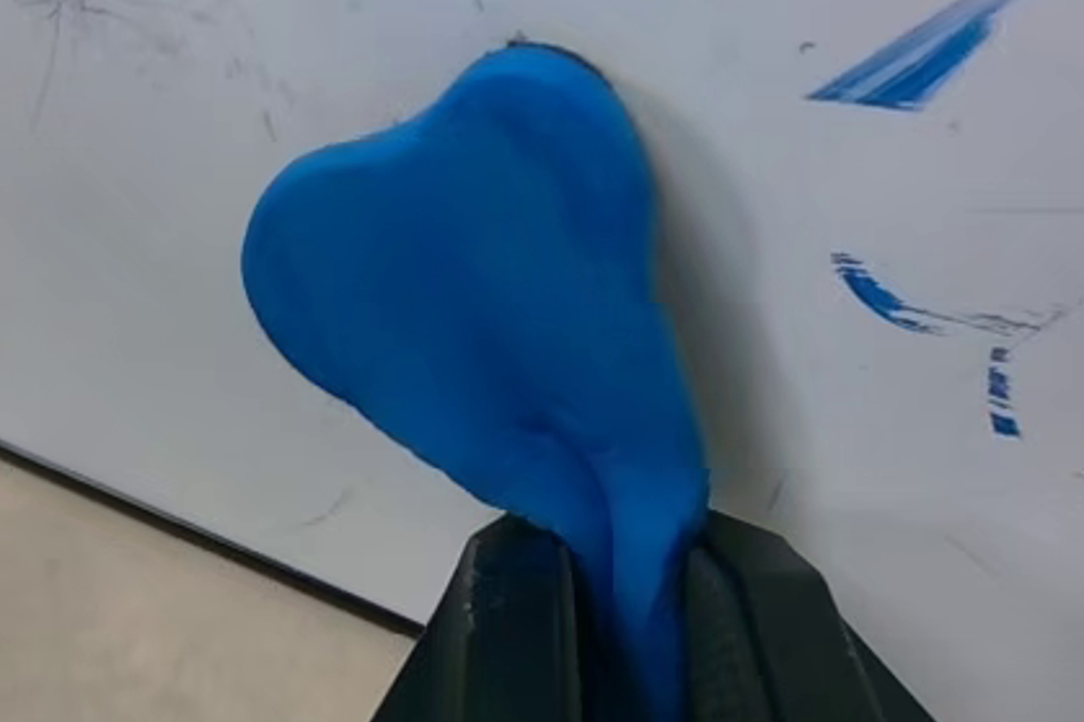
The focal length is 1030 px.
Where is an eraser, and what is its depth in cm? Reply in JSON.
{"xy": [482, 363], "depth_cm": 8.7}
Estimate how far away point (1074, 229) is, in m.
0.078
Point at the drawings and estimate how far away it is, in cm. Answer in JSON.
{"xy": [1028, 327], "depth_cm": 8.5}
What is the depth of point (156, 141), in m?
0.106
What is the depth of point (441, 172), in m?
0.082
